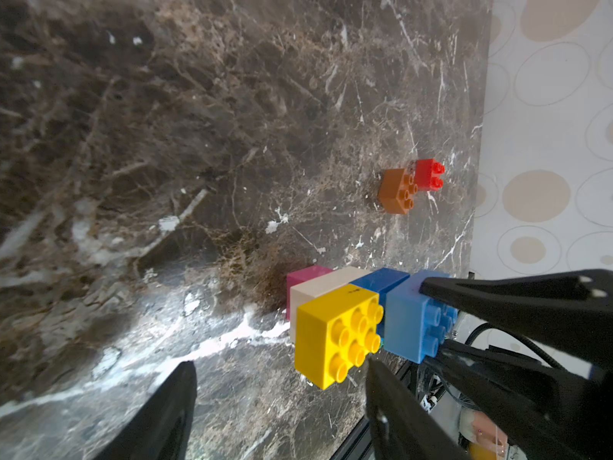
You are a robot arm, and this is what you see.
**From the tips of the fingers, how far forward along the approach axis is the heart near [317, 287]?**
Approx. 6 cm.

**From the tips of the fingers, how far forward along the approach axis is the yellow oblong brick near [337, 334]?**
Approx. 2 cm.

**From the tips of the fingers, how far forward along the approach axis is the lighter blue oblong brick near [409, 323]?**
Approx. 4 cm.

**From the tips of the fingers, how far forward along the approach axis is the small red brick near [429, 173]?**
Approx. 24 cm.

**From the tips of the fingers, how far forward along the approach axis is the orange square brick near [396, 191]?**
Approx. 17 cm.

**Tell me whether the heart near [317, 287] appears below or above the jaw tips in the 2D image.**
Above.

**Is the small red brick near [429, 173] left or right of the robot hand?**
Right.

